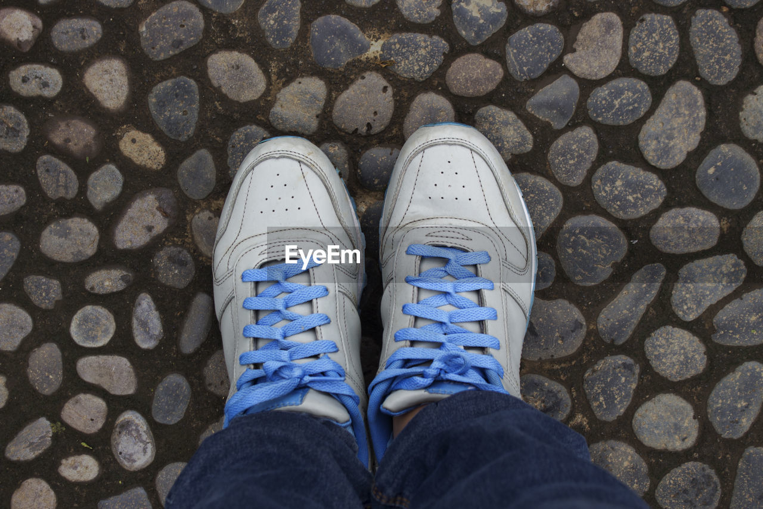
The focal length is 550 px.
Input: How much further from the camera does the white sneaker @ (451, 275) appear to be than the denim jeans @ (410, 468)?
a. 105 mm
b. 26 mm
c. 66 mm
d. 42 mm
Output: a
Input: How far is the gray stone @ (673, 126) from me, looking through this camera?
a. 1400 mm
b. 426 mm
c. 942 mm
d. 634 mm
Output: b
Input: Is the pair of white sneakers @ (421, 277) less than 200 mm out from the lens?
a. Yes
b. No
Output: b
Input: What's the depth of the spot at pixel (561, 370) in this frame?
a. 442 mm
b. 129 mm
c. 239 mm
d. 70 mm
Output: a
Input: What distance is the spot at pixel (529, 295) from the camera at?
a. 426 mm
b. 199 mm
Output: a
